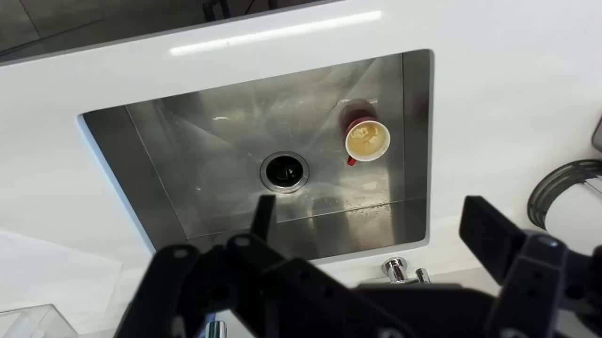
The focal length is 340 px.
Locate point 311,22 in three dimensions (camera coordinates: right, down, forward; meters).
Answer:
(0.011, -0.207, 0.482)

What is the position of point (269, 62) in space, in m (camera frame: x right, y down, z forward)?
(-0.049, -0.159, 0.507)

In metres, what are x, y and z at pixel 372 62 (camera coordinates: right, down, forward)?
(0.138, -0.214, 0.684)

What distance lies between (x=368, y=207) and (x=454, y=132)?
0.339m

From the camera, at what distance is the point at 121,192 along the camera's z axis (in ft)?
2.027

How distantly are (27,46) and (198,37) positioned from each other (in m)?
1.324

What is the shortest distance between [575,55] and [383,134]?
1.102 feet

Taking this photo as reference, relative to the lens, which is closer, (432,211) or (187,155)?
(432,211)

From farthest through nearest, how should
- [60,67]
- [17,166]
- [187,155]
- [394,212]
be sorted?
1. [394,212]
2. [187,155]
3. [17,166]
4. [60,67]

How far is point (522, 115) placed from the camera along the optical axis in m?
0.585

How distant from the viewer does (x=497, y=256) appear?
13.2 cm

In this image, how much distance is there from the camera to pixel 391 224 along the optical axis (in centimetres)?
84.1

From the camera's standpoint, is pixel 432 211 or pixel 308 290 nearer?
pixel 308 290

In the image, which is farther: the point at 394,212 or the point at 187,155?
the point at 394,212

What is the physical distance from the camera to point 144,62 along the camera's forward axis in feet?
1.628

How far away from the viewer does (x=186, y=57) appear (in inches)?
19.56

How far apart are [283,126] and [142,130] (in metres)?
0.298

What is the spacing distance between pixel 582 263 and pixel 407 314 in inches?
2.79

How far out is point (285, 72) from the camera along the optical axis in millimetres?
516

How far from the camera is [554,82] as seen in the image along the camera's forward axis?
55.7cm

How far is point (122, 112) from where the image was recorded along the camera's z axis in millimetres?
684

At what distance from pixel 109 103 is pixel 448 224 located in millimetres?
655

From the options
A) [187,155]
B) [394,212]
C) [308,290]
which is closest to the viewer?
[308,290]
